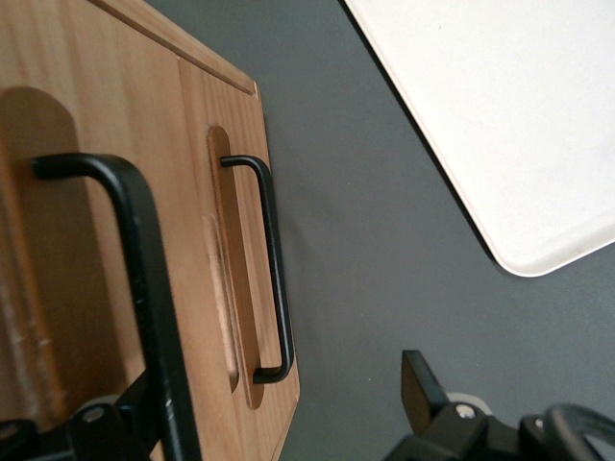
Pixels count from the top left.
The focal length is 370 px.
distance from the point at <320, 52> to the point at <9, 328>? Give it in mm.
approx 337 mm

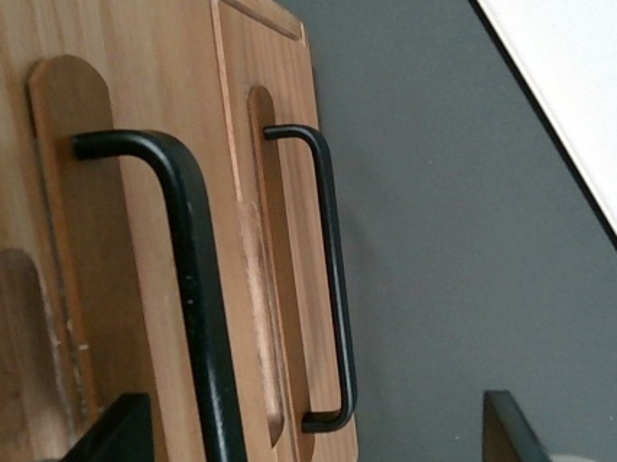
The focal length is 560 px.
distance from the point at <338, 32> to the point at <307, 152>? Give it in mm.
approx 105 mm

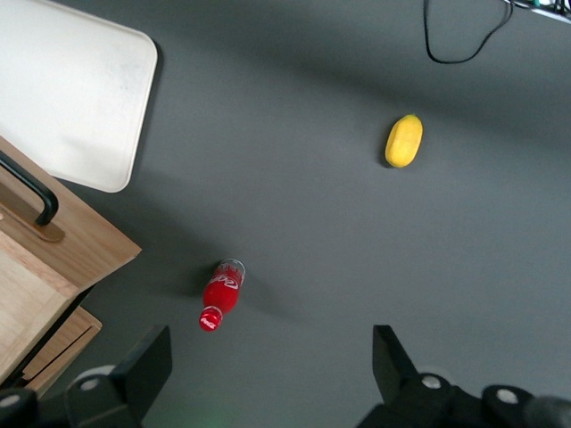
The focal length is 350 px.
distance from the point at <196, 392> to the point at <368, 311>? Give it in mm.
approx 382 mm

